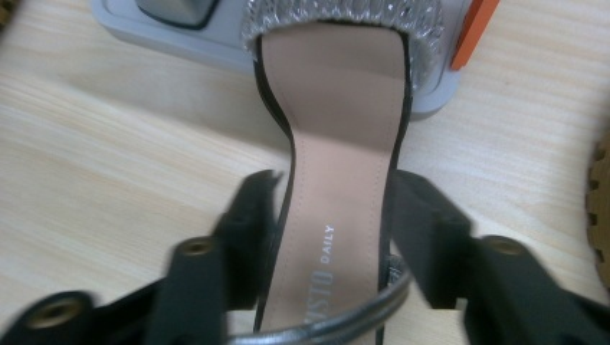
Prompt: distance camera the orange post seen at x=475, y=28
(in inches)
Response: 6.0

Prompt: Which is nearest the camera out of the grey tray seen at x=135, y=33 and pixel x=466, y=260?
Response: pixel x=466, y=260

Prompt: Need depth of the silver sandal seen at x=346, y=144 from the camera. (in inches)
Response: 5.4

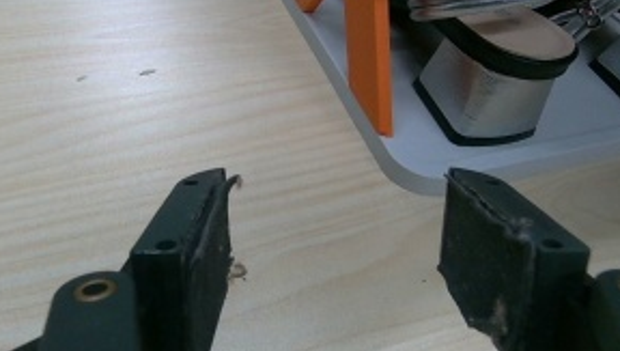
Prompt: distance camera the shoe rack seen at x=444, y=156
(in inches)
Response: 8.8

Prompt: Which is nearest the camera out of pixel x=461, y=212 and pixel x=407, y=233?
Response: pixel x=461, y=212

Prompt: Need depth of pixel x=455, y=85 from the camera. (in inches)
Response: 8.8

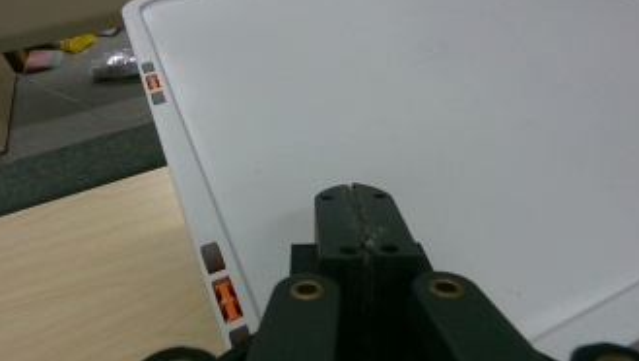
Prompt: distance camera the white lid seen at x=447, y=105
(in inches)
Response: 6.1

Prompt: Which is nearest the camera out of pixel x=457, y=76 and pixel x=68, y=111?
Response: pixel x=457, y=76

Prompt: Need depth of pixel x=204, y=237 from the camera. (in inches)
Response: 4.5

